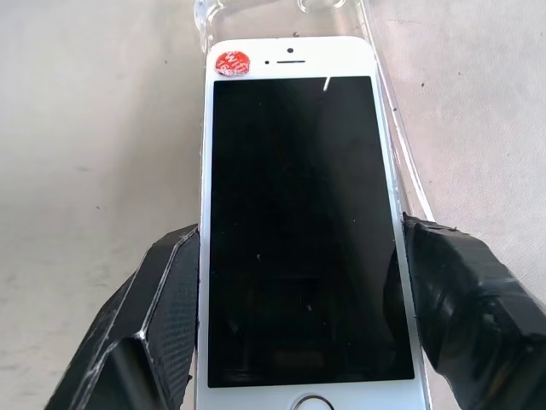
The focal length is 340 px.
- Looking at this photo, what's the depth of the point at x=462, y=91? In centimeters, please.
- approximately 12.2 cm
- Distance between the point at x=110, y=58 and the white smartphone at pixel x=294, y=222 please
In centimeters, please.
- approximately 9.3 cm
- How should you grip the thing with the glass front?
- Gently, by its side edges.
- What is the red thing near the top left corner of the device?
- A small round sticker.
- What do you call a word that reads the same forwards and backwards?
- A word that reads the same in both directions is called a palindrome.
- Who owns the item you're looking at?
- I can't tell from the photo who owns it.
